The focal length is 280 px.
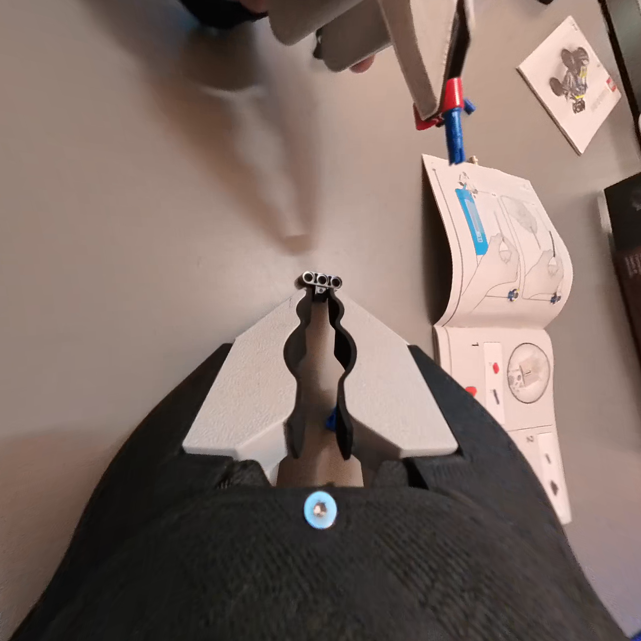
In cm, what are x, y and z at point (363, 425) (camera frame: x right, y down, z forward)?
(1.1, 2.6, 6.9)

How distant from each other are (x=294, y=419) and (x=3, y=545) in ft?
0.41

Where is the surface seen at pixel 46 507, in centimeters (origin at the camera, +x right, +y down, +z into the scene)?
(-10.4, 7.1, 10.7)

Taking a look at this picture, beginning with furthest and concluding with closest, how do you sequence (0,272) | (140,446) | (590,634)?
(0,272), (140,446), (590,634)

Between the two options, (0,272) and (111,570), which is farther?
(0,272)

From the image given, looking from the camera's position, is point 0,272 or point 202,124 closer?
point 0,272

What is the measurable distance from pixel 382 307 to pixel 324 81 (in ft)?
0.50

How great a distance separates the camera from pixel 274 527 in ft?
0.16

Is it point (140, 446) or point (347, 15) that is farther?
point (347, 15)

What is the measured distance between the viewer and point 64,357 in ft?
0.38

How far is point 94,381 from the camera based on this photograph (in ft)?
0.39

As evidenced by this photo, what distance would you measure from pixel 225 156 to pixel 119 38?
0.243 feet

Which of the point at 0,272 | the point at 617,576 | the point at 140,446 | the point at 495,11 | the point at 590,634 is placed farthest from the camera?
the point at 495,11

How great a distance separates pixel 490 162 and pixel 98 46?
264 mm

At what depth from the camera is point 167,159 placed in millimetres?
140

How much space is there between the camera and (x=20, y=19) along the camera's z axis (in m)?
0.12

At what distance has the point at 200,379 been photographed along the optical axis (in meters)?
0.08

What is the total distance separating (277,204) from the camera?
0.16 meters

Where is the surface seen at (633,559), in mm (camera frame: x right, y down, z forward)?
(239, 183, 216)

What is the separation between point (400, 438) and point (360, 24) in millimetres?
156

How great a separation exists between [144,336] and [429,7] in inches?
6.01

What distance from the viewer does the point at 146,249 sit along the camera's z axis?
0.430 ft

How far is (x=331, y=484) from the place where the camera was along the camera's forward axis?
14.6 cm
